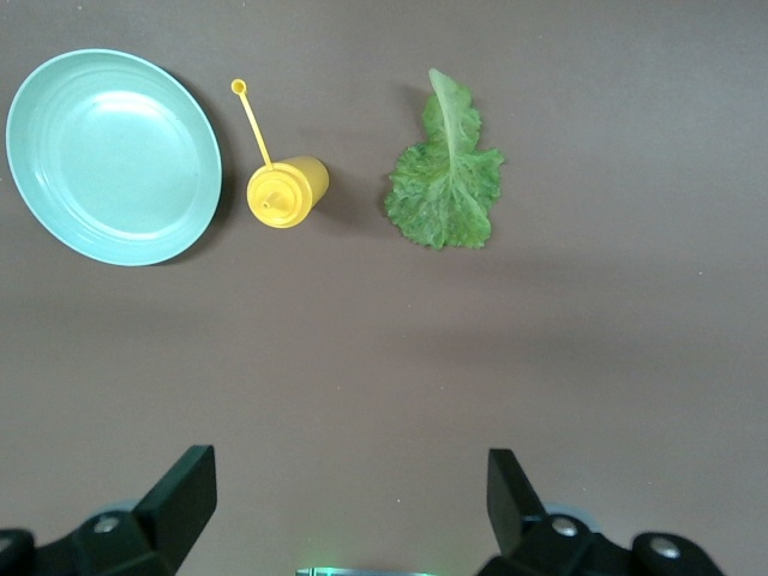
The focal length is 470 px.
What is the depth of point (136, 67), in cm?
41.6
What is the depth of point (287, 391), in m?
0.54
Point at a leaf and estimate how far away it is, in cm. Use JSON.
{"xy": [441, 198], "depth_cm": 46.0}
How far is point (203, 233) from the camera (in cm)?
48.3
